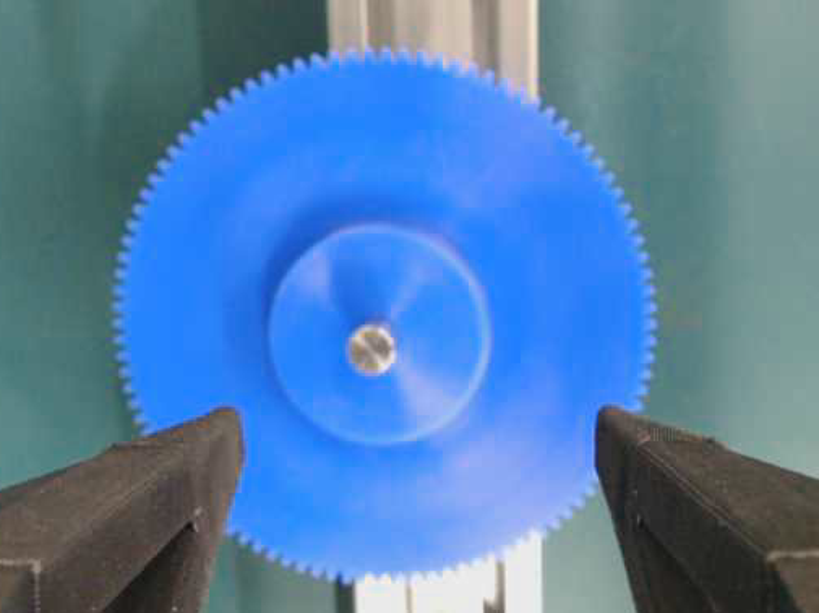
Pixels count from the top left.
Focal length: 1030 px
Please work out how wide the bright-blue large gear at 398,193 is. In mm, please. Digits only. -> 150
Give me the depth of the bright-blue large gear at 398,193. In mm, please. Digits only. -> 282
